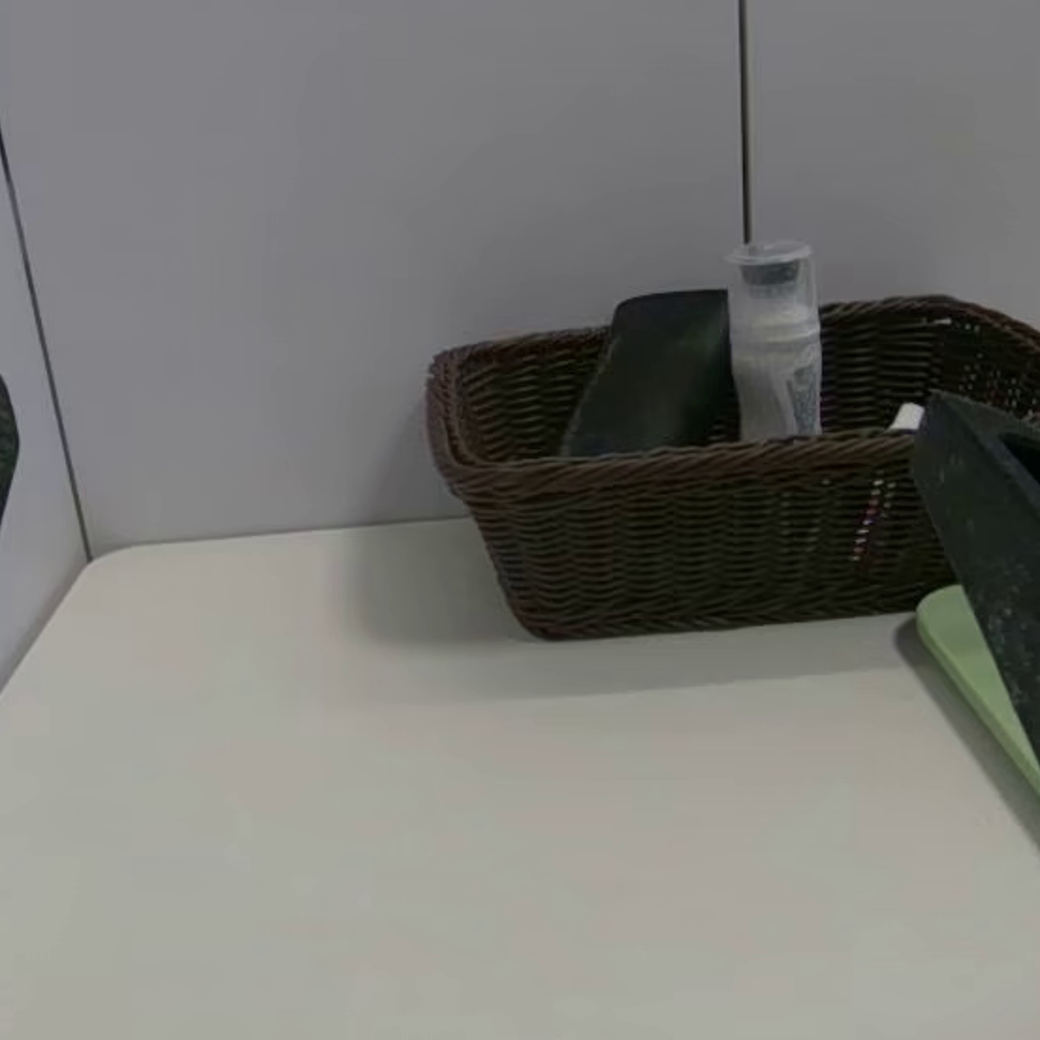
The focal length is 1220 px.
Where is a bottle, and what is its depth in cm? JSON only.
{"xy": [777, 333], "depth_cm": 54.5}
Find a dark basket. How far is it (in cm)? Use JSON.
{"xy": [719, 536], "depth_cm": 52.9}
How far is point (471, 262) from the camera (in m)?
0.674
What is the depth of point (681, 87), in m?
0.633
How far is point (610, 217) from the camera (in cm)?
65.9
